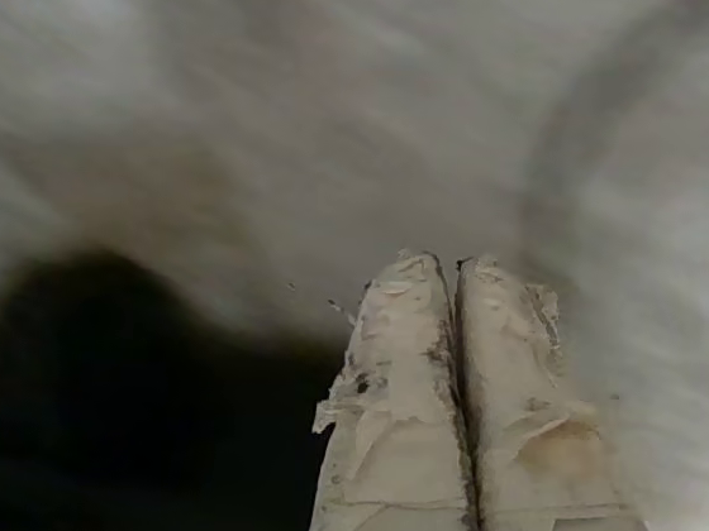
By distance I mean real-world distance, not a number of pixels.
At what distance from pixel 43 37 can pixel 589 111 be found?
24.5 centimetres

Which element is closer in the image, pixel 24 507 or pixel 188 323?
pixel 24 507

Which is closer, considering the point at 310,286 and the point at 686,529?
the point at 310,286

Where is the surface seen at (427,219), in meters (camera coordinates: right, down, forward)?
(0.037, -0.023, 0.416)

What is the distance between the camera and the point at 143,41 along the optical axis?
369mm

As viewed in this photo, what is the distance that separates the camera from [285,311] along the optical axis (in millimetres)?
492

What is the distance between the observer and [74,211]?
461mm

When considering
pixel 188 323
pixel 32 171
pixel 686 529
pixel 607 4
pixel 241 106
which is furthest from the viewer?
pixel 686 529

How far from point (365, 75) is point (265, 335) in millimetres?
208

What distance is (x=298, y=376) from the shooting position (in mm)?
510

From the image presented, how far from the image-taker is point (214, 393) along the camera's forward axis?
500 millimetres

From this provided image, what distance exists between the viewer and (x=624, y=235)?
1.307 feet

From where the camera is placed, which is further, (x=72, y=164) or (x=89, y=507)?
(x=72, y=164)

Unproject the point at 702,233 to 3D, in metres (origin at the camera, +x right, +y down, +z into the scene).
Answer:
(0.167, -0.015, 0.388)

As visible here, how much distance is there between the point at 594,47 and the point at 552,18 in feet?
0.07

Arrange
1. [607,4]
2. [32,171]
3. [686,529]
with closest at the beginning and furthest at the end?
[607,4] < [32,171] < [686,529]

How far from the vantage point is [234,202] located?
1.420ft

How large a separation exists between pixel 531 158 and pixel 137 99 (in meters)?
0.19

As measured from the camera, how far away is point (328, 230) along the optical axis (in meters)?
0.44

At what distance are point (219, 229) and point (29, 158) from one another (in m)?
0.10

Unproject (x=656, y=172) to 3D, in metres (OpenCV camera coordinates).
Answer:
(0.137, -0.042, 0.369)

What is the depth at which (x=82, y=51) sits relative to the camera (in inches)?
14.95

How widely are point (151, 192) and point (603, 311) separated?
25.2cm
